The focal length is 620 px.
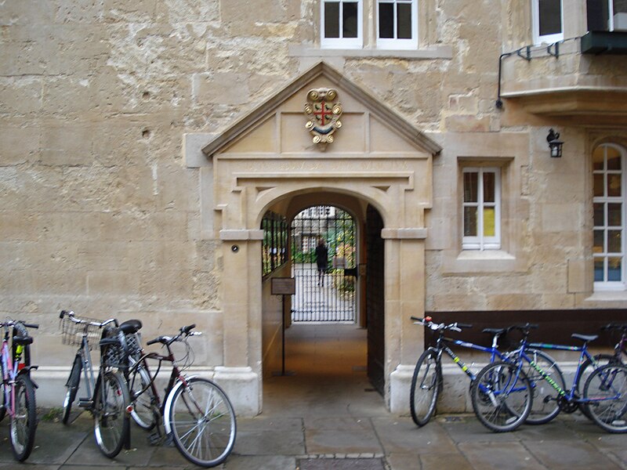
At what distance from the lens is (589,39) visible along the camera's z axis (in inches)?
251

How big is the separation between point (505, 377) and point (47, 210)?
528 cm

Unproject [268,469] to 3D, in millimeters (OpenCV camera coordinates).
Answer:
(-398, 2070, 5461)

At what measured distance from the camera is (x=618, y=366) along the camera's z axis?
6469 millimetres

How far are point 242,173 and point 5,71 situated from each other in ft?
9.39

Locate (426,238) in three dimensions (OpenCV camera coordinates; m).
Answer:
(1.27, 0.04, 6.97)

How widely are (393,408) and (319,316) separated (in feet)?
30.1

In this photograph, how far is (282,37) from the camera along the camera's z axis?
6.89 meters

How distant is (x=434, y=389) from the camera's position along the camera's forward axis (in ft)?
21.6

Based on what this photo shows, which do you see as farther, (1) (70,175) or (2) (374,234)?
(2) (374,234)

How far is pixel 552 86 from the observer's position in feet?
21.8

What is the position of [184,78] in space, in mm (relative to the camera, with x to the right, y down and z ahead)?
(-1432, -1737, 6879)

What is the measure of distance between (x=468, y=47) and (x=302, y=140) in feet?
7.07

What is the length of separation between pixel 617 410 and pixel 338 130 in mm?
4201

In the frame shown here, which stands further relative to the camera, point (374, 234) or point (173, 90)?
point (374, 234)

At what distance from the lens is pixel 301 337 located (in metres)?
13.0

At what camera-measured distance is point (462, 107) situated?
22.9 feet

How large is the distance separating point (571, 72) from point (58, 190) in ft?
18.8

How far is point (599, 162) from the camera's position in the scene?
7406 millimetres

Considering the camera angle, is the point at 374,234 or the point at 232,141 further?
the point at 374,234

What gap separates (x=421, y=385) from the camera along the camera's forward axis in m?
6.39
